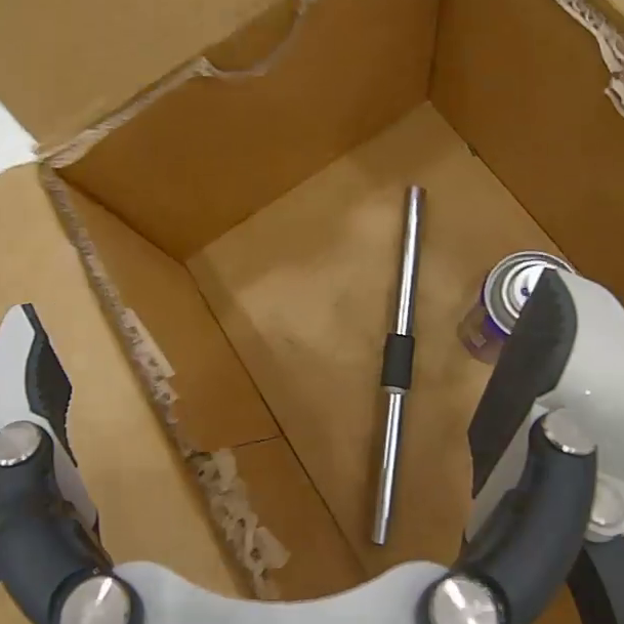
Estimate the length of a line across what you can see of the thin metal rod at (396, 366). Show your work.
Real size ≈ 21.9 cm
Edges: (383, 545), (410, 187)
Apparent size = √((410 - 383)² + (545 - 187)²) = 359 px
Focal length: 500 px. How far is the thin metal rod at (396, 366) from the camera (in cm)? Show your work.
Depth = focal length × real size / apparent size = 500 × 21.9 / 359 = 30.5 cm
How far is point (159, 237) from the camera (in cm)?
32.7
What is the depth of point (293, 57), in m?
0.258
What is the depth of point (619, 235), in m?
0.249
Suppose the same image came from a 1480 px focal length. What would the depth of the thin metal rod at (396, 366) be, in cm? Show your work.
Depth = focal length × real size / apparent size = 1480 × 21.9 / 359 = 90.3 cm
